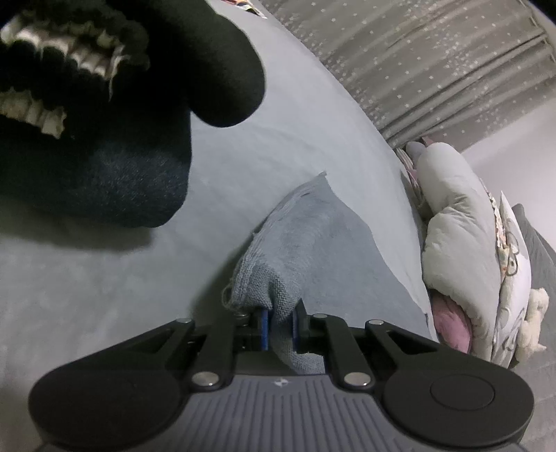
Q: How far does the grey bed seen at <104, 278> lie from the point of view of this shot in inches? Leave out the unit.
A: 4.8
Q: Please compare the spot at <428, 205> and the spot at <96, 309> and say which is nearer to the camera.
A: spot at <96, 309>
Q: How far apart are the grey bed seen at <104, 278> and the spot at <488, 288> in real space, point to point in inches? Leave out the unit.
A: 29.6
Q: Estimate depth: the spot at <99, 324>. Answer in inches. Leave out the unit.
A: 4.3
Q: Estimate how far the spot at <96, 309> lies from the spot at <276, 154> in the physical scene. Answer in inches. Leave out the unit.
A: 10.4
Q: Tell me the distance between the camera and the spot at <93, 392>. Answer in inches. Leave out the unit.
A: 1.7
